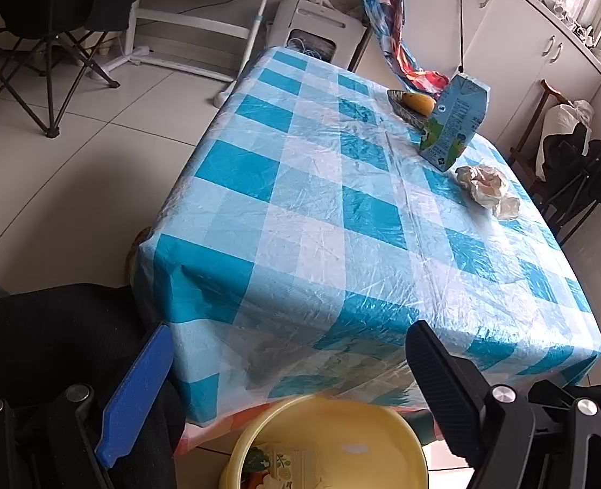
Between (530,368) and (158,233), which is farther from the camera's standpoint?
(530,368)

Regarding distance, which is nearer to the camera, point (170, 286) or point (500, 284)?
point (170, 286)

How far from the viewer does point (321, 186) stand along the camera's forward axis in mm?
260

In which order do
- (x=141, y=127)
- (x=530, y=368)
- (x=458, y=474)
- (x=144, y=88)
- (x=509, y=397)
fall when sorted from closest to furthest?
1. (x=509, y=397)
2. (x=530, y=368)
3. (x=458, y=474)
4. (x=141, y=127)
5. (x=144, y=88)

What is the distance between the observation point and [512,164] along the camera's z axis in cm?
136.9

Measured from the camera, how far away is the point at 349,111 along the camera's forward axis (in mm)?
407

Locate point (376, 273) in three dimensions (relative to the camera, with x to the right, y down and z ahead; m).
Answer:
(0.050, 0.019, 0.213)

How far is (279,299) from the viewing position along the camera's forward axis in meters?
0.183

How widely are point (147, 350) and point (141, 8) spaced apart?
1.587 metres

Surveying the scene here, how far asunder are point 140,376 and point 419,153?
0.399 meters

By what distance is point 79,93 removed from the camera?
0.950 m

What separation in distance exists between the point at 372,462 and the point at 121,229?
0.669 metres

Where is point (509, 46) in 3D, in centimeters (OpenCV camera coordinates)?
(91.9, -84.3, 103.2)

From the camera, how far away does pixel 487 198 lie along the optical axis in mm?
328

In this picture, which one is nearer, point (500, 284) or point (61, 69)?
point (500, 284)

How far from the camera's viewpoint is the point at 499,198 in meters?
0.341

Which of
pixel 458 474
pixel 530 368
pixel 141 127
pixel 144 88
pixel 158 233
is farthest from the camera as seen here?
pixel 144 88

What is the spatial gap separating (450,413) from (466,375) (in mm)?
12

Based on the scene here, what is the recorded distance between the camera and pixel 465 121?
0.345m

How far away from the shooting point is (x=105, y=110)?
0.935m

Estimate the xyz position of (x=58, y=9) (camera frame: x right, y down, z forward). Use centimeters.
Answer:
(-63.3, -62.0, 52.8)

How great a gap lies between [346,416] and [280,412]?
0.090 metres

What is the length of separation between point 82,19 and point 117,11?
0.433 feet
